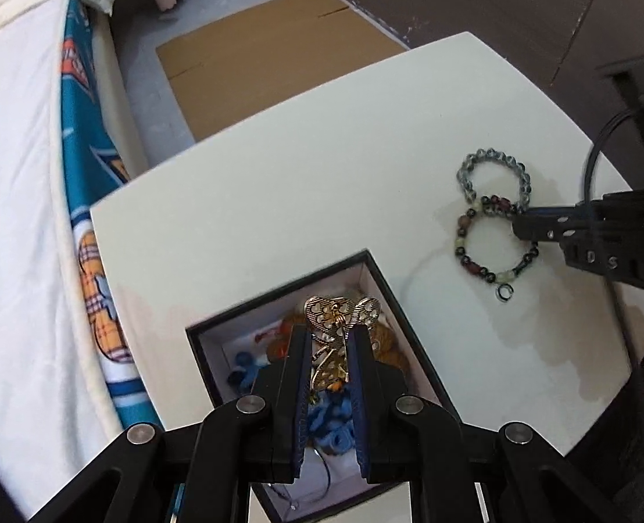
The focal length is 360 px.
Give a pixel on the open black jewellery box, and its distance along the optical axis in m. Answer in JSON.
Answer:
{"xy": [392, 307], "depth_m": 0.178}

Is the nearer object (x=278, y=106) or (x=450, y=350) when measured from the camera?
(x=450, y=350)

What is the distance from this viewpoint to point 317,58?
37.05 inches

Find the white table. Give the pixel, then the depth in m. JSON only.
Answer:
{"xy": [278, 182], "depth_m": 0.268}

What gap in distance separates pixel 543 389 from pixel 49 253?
0.408 m

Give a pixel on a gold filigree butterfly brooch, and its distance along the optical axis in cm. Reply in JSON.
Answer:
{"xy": [339, 313], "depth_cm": 19.6}

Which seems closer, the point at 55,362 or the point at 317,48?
the point at 55,362

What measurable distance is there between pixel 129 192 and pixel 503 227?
30.6 centimetres

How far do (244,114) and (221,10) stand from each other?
2.070 feet

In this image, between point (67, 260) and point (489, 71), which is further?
point (489, 71)

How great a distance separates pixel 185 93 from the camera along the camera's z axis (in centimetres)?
92.2

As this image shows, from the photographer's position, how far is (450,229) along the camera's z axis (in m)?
0.248

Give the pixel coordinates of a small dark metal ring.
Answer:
[505, 291]

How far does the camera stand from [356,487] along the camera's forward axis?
160mm

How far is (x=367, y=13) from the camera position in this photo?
3.309 ft

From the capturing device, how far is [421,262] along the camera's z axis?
0.790ft

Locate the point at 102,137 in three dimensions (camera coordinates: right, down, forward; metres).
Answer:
(-0.296, -0.163, 0.395)

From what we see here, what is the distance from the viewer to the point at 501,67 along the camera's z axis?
304 millimetres

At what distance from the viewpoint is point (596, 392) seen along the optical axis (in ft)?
0.633

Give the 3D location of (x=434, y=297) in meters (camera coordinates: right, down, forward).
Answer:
(0.075, 0.025, 0.232)

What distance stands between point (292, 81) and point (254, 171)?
77.2 cm
